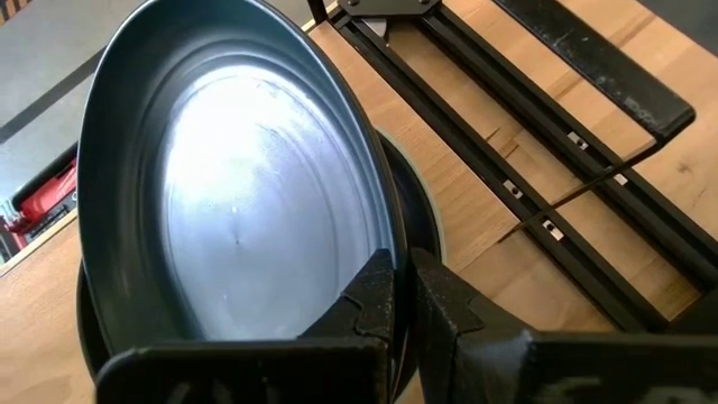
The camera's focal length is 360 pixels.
Prompt: I'd like the distance from the camera to the black plate at (x=237, y=191). In metres, please. A rough figure will do. Answer in JSON.
Response: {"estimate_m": 0.16}

Prompt: Does the spot at pixel (x=52, y=73) lie farther from the camera than the spot at pixel (x=513, y=132)? Answer in JSON.
Response: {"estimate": true}

Prompt: Say which is more distant from the camera: the spot at pixel (x=263, y=94) or the spot at pixel (x=587, y=140). Answer in JSON.
Response: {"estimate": "spot at pixel (x=587, y=140)"}

